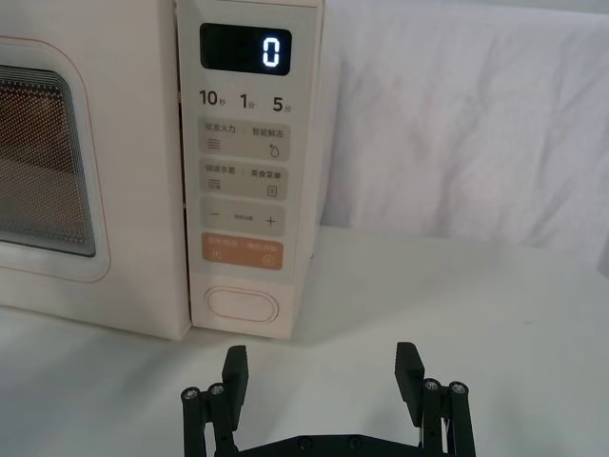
depth reading for the spot at pixel (583,273) (millimeters): 458
the spot at pixel (51,102) camera range (millimeters): 235
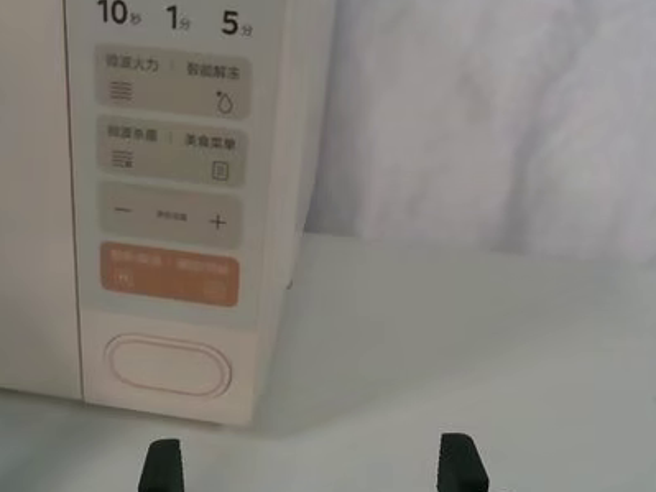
depth reading for the spot at pixel (145,157) (millimeters): 241
the spot at pixel (505,5) camera range (millimeters): 530
